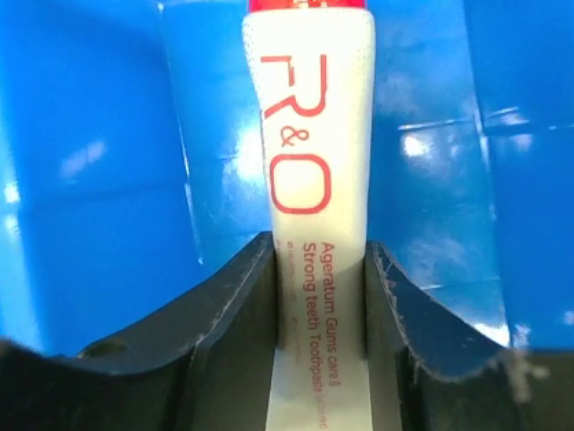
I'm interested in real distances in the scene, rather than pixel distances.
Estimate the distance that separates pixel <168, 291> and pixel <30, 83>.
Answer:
Estimated: 9.0 cm.
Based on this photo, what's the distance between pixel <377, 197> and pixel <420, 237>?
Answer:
Approximately 2.4 cm.
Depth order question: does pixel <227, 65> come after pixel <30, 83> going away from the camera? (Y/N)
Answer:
Y
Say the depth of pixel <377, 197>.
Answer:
Its depth is about 22.1 cm.
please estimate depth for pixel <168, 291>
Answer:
I'd say 20.1 cm.
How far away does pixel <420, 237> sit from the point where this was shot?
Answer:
It's roughly 22.0 cm from the lens.
